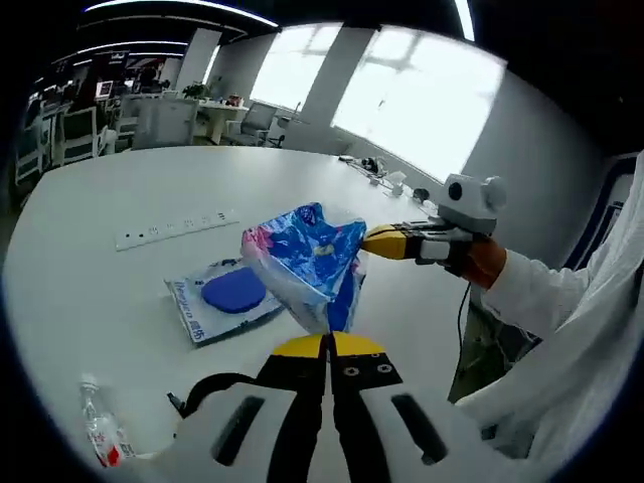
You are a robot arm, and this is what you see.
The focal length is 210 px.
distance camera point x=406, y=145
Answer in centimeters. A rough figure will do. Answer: 211cm
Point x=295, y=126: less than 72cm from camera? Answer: no
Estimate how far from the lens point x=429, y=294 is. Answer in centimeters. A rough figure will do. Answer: 51cm
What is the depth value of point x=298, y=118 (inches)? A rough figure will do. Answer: 112in
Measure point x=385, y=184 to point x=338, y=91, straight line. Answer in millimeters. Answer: 1921mm
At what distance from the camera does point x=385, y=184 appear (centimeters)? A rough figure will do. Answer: 136cm
